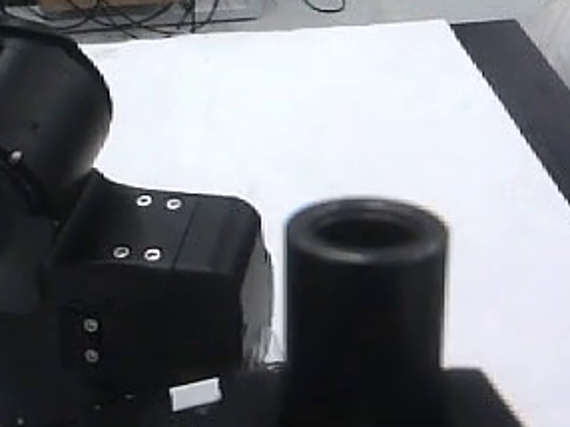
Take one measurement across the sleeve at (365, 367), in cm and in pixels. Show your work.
True size ≈ 1.7 cm
Opposite edges: (287, 365), (438, 370)
Apparent size = √((438 − 287)² + (370 − 365)²) = 151 px
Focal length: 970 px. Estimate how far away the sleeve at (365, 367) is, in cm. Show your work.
Depth = focal length × true size / apparent size = 970 × 1.7 / 151 = 10.9 cm
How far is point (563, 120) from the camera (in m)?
0.813
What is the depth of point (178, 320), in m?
0.320
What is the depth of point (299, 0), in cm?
219.6
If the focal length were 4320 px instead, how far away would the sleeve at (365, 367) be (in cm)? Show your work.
Depth = focal length × true size / apparent size = 4320 × 1.7 / 151 = 48.6 cm
